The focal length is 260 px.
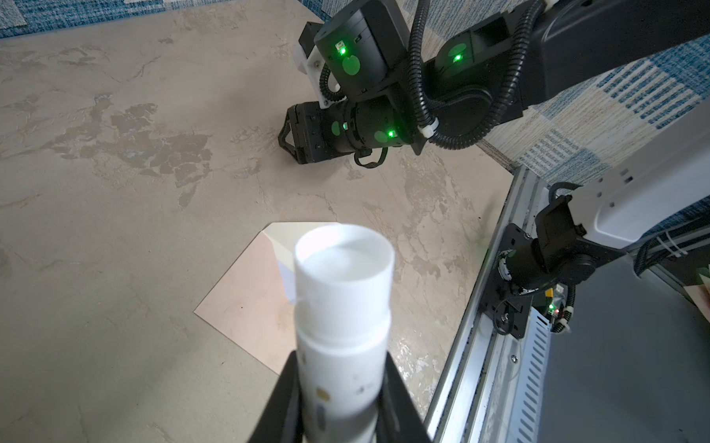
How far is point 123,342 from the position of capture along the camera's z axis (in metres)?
0.236

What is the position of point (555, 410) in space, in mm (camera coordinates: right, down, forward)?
(263, 232, 368)

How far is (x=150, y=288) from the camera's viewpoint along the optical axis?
26.4 centimetres

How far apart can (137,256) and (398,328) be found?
1.017 ft

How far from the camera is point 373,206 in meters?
0.423

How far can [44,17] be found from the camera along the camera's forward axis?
370mm

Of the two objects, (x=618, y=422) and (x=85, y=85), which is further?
(x=618, y=422)

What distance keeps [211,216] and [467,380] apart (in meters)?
0.375

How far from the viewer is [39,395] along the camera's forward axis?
0.202 m

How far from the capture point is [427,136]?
0.236 meters

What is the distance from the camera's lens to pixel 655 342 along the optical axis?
0.499 metres

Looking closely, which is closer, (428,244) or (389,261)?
(389,261)

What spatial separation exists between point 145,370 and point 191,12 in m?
0.586

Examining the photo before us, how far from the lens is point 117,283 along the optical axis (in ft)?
0.835

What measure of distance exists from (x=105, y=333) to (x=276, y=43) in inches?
21.35

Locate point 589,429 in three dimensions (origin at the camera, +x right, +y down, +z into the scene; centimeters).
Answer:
(30.7, 25.5, 37.1)

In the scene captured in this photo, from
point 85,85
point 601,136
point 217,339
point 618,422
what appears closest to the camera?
point 217,339
